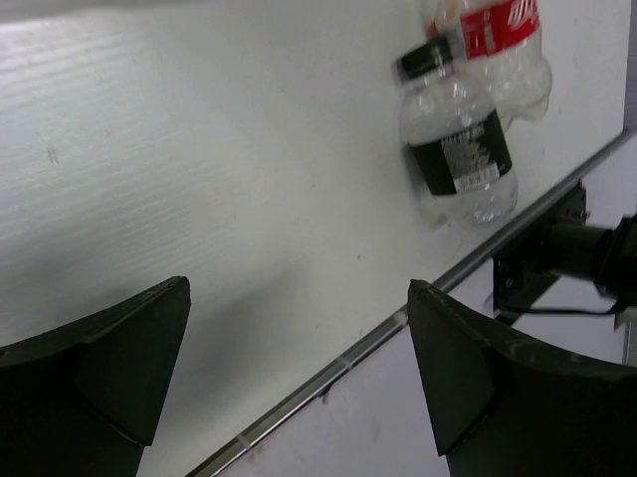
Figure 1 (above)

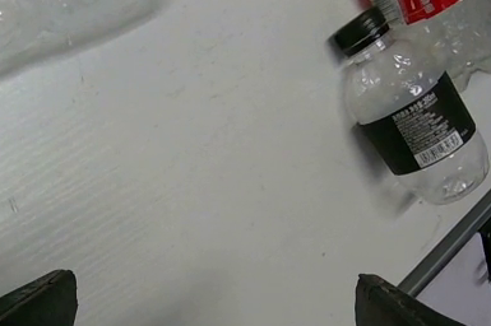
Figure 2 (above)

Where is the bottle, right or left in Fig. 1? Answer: right
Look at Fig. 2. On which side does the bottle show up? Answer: right
